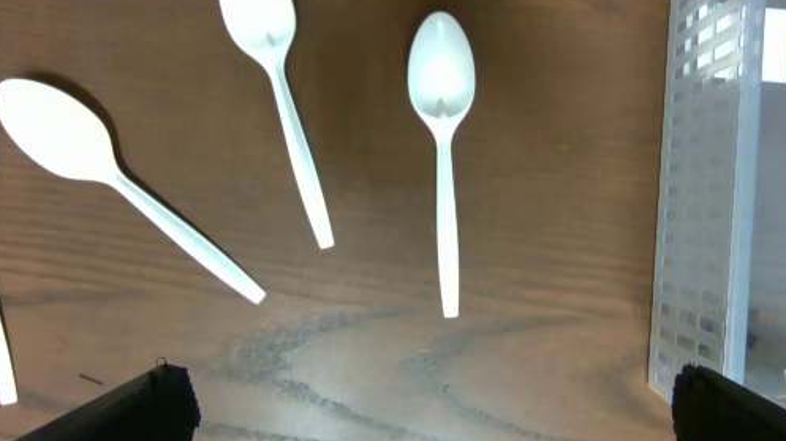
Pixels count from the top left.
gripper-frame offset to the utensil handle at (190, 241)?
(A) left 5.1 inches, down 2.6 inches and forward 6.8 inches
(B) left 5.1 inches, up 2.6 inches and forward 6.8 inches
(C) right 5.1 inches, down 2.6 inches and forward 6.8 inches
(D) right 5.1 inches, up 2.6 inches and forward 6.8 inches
A
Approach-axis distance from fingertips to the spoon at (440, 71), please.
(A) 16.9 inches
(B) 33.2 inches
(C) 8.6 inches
C
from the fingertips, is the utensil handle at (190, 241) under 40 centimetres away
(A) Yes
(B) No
A
